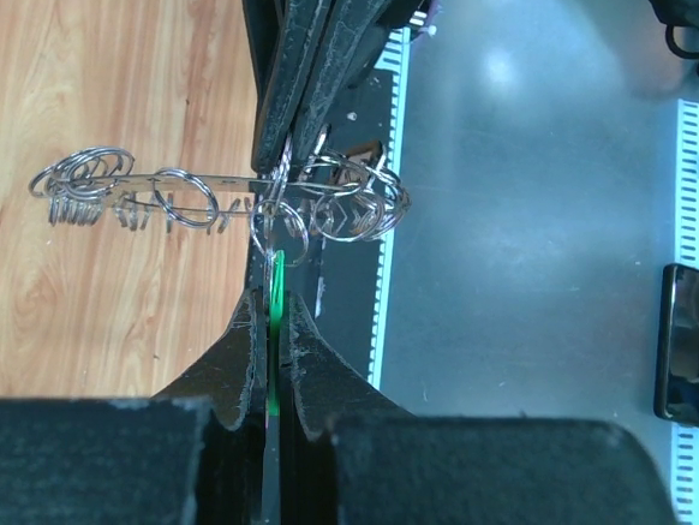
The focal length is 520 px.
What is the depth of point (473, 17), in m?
0.527
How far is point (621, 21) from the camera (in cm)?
57.6
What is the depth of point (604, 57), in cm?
56.5
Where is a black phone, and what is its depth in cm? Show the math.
Position in the image: (694, 290)
Endpoints: (687, 424), (695, 269)
Size in the image = √((695 − 687)² + (424 − 269)²) = 155 px
Real size ≈ 16.3 cm
Distance from the camera = focal length × real size ÷ size in the image = 520 × 16.3 ÷ 155 = 54.7 cm
